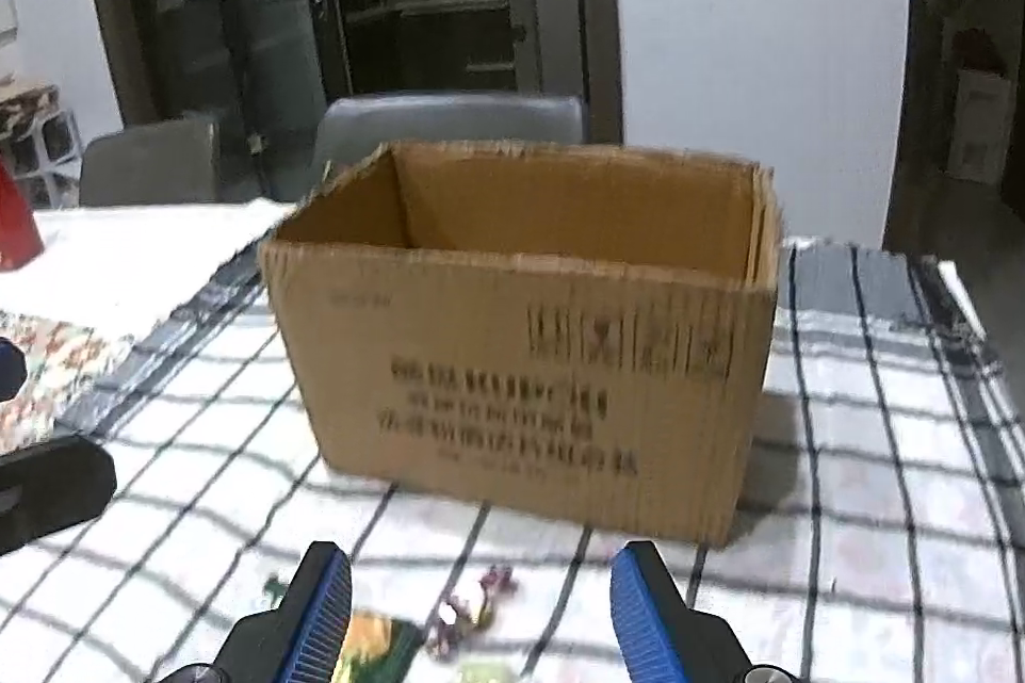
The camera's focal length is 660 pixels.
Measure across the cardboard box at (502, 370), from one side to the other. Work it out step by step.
Real size: about 20.2 cm
Edges: (481, 498), (540, 146)
Size in the image = sqrt((540 - 481)^2 + (498 - 146)^2) = 357 px
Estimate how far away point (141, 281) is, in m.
0.660
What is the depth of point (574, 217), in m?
0.380
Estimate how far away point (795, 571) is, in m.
0.289
